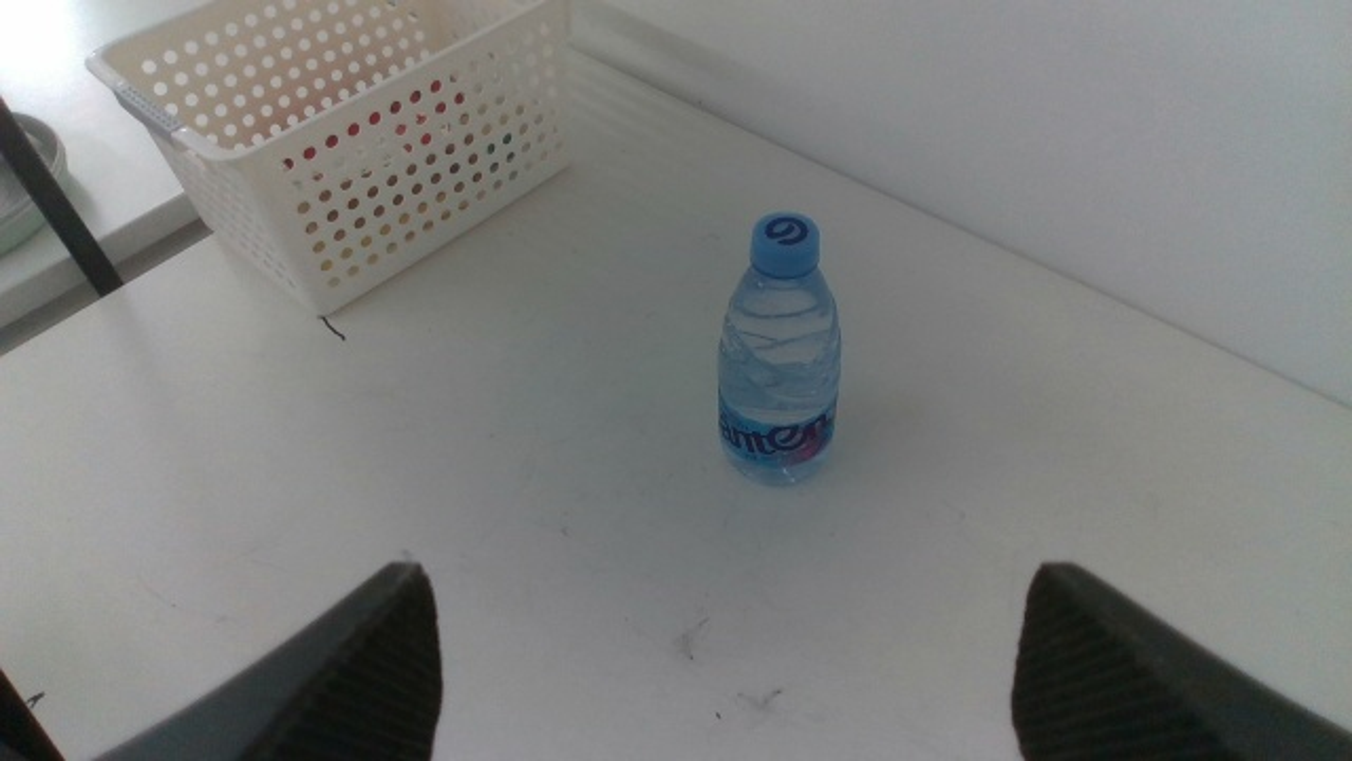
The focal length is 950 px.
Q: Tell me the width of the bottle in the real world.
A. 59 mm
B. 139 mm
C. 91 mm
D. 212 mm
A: A
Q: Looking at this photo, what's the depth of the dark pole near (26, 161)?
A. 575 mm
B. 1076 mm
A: A
